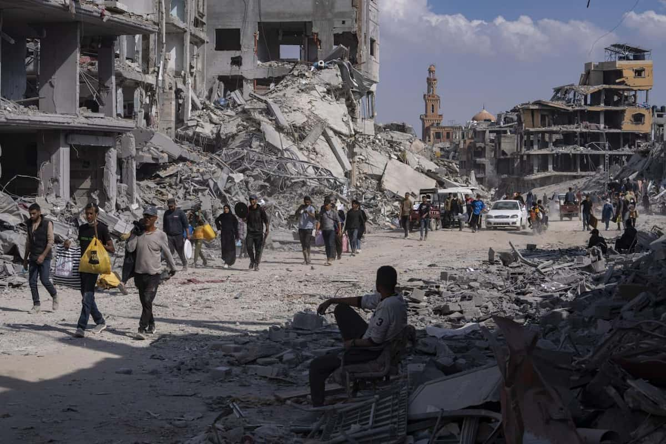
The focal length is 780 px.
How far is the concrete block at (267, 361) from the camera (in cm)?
825.8
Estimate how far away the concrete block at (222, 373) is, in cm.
774.6
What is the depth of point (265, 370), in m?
7.889
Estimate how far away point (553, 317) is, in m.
9.922
